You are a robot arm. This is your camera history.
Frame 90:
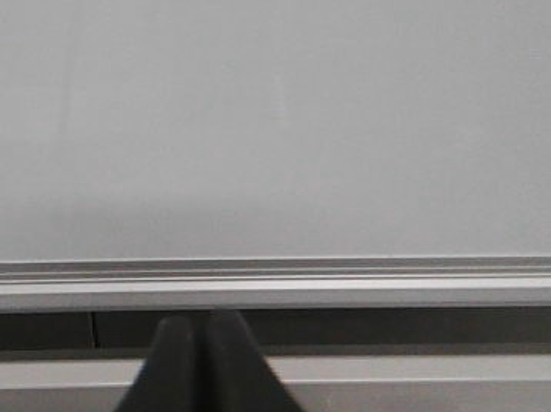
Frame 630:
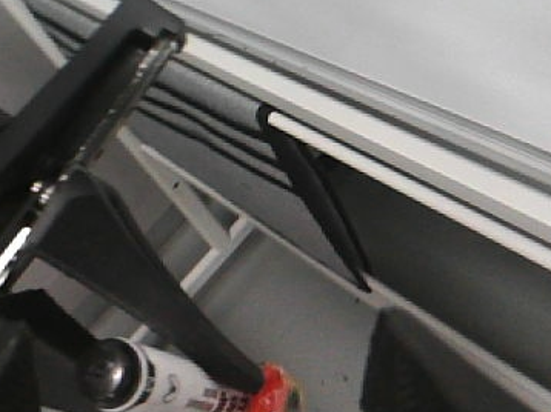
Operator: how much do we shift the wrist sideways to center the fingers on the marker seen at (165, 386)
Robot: Left: 0.9 centimeters
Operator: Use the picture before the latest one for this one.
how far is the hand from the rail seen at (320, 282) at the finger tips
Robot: 15.1 centimeters
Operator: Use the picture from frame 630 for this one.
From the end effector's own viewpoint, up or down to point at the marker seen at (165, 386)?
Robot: Down
